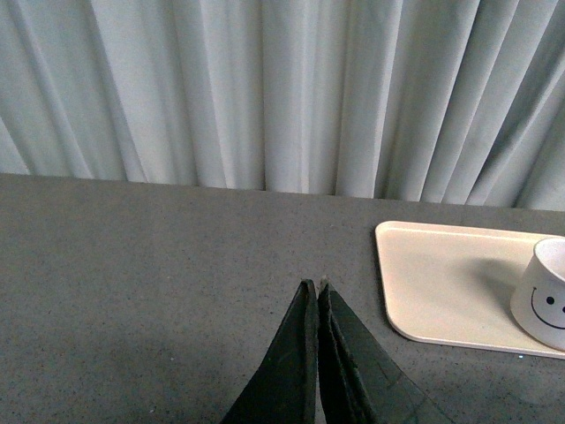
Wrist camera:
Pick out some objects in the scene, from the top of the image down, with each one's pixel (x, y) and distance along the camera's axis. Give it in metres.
gray curtain: [433, 101], 0.511 m
beige rectangular tray: [444, 284], 0.444 m
white smiley face mug: [538, 301], 0.356 m

